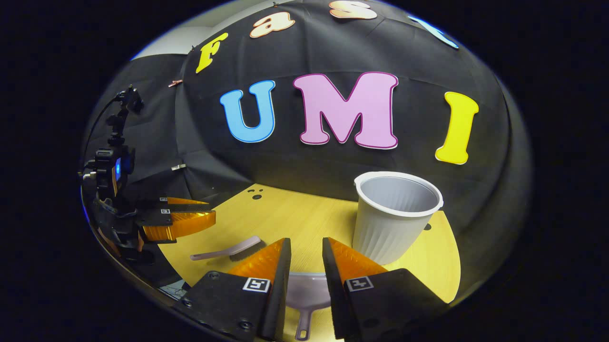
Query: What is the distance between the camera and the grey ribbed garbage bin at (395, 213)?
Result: ~23.1cm
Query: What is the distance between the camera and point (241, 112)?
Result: ~62.6cm
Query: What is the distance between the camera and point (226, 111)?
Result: ~64.6cm
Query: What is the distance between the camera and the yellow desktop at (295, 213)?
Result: ~65.0cm
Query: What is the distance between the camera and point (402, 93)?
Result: ~35.3cm
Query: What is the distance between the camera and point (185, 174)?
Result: ~79.9cm
